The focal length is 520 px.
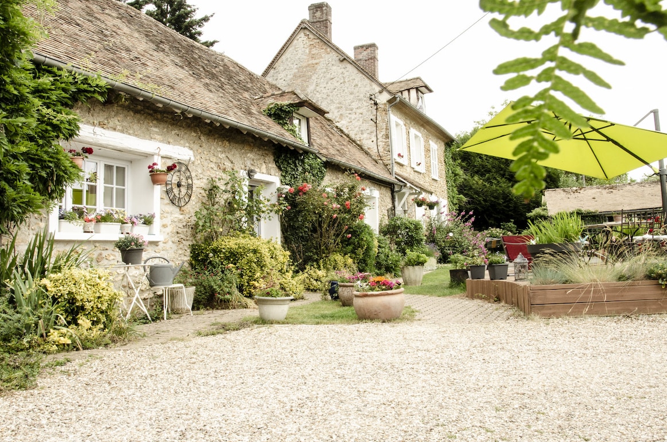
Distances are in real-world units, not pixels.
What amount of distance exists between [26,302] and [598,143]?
5561 millimetres

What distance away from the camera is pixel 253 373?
13.7 ft

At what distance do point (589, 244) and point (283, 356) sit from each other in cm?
607

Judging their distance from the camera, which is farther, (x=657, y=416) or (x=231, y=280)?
(x=231, y=280)

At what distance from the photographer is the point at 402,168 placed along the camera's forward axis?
16.5 m

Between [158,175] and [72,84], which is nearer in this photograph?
[72,84]

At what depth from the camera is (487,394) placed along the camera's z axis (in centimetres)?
348

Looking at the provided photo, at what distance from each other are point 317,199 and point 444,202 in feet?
33.0

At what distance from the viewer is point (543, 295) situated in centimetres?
634

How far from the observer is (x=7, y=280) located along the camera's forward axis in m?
5.02

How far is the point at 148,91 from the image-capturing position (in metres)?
7.05

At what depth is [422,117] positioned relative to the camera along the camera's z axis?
1766cm

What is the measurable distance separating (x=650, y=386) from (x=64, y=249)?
20.0ft

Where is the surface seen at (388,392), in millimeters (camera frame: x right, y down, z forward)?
(371, 1161, 3547)

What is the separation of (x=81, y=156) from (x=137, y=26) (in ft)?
15.3

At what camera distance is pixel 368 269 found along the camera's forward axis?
37.5 ft

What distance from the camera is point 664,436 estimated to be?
2.70m

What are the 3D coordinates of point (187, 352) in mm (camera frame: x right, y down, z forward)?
(-1371, 1232, 4944)

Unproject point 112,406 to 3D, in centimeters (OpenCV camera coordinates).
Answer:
(-144, 121, 344)

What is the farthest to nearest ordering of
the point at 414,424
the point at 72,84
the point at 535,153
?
the point at 72,84 > the point at 414,424 > the point at 535,153

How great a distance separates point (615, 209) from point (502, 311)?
62.4ft

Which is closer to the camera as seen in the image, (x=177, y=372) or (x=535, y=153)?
(x=535, y=153)

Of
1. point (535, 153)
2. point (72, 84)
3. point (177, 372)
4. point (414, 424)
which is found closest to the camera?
point (535, 153)
